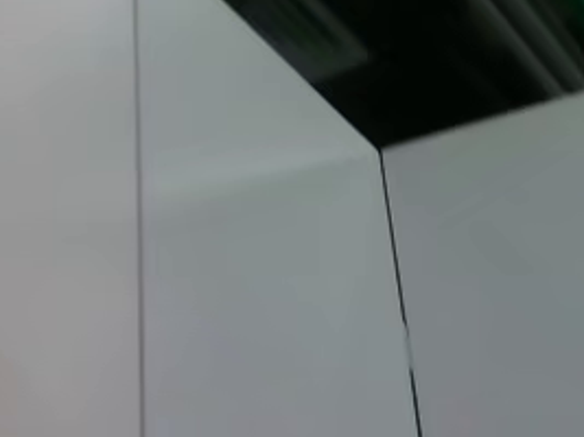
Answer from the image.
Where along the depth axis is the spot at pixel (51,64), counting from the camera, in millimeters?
708 mm
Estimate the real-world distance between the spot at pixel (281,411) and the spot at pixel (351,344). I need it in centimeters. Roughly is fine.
12 cm
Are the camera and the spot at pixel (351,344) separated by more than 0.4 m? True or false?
True
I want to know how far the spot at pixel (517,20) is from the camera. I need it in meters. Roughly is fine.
2.75 m
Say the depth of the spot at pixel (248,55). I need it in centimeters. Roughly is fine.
91 cm
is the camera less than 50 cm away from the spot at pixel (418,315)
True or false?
False
